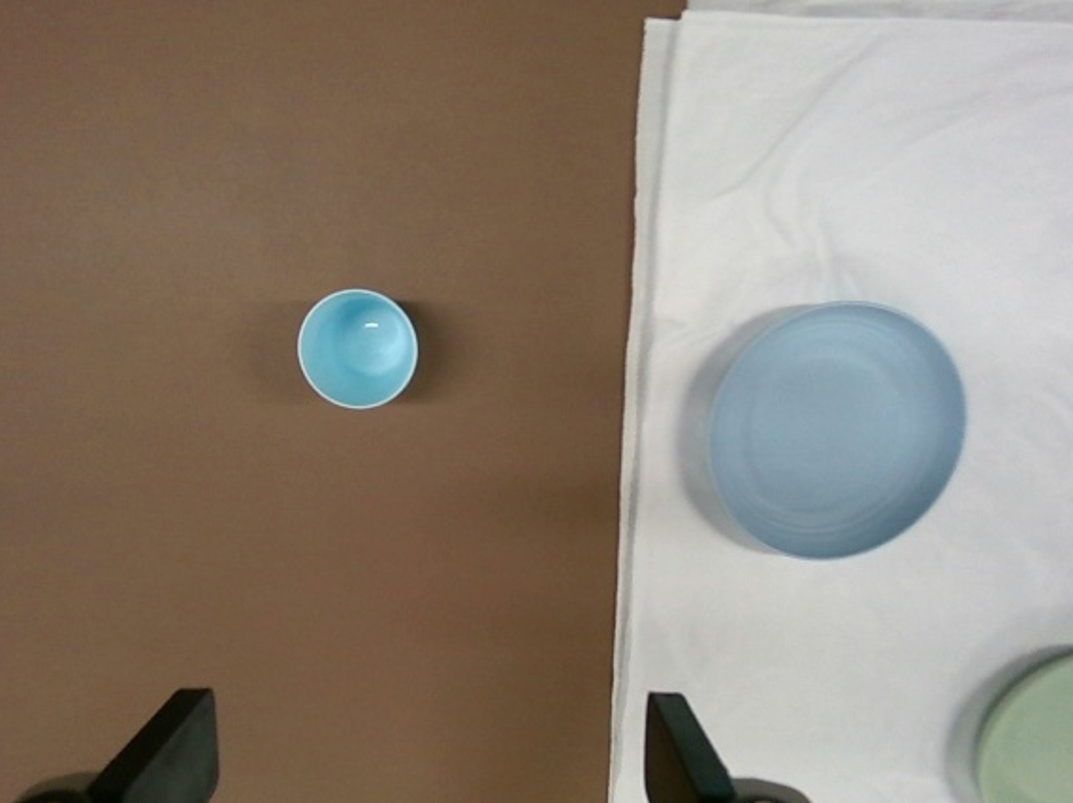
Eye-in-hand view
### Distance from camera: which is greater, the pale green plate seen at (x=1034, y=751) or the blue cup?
The pale green plate

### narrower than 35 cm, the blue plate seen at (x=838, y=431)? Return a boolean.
True

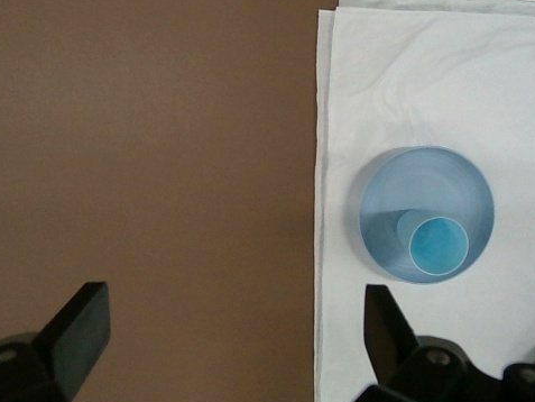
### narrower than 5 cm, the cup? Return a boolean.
False

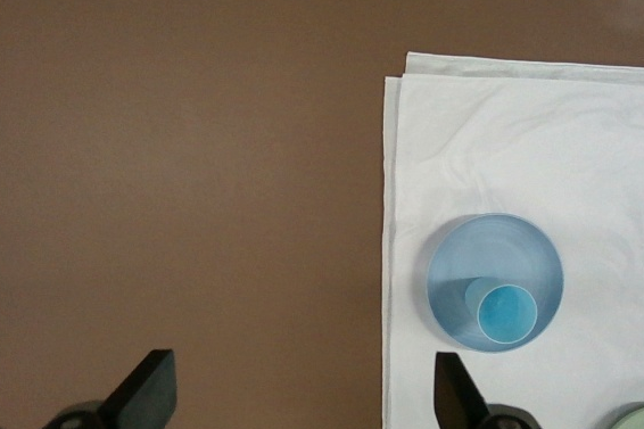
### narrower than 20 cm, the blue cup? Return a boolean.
True

